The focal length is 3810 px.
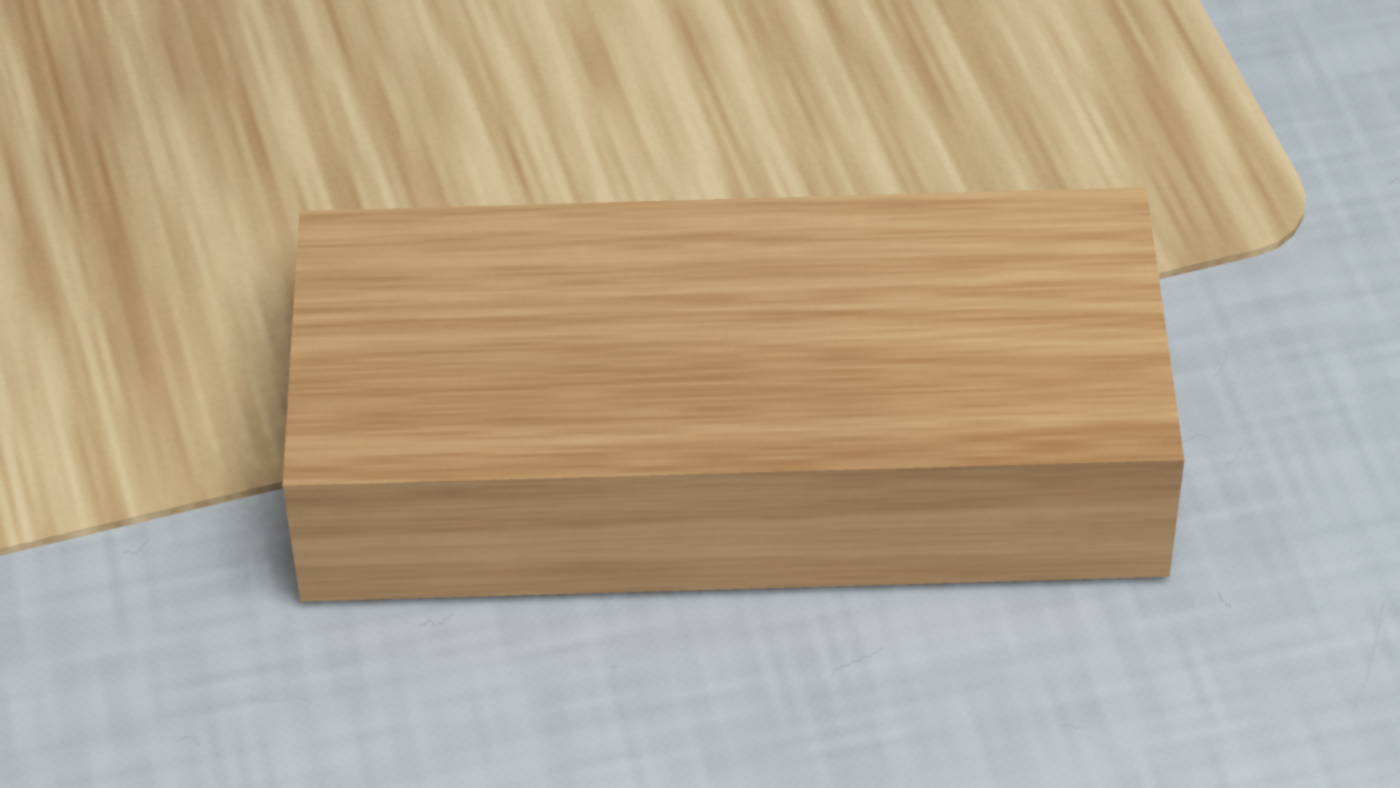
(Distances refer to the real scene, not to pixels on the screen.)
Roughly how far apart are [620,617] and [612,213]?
0.06m

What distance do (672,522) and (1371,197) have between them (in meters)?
0.13

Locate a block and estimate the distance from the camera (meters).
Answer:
(730, 395), 0.498 meters

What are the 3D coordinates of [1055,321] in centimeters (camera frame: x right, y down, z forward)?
(4.7, -1.0, 50.5)

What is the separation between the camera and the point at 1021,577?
1.664 feet

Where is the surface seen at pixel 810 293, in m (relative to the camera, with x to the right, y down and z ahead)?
(0.015, -0.013, 0.509)

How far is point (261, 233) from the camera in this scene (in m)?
0.55

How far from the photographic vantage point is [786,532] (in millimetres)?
499

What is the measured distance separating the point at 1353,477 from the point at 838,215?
0.259 ft

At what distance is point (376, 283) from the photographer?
512 millimetres

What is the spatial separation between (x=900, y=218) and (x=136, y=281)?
0.11 metres

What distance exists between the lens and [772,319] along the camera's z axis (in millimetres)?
506

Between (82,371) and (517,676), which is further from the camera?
(82,371)

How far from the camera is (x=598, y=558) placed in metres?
0.50

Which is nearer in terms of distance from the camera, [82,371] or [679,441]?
[679,441]

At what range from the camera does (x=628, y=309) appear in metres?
0.51

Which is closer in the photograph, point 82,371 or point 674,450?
point 674,450

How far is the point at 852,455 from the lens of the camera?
0.49m
